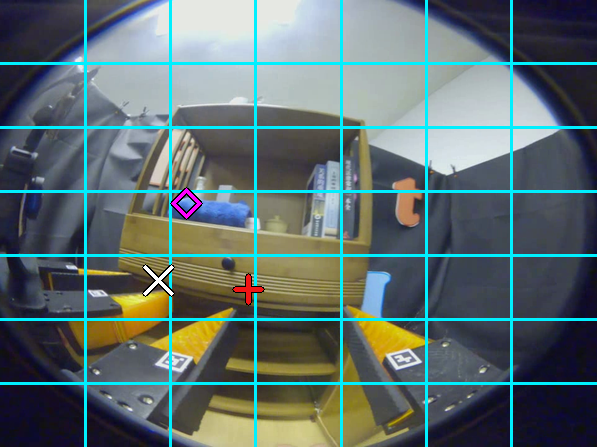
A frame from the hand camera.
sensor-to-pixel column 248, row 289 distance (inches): 13.2
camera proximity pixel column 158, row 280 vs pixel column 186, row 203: pixel column 158, row 280
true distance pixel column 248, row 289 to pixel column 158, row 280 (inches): 7.4
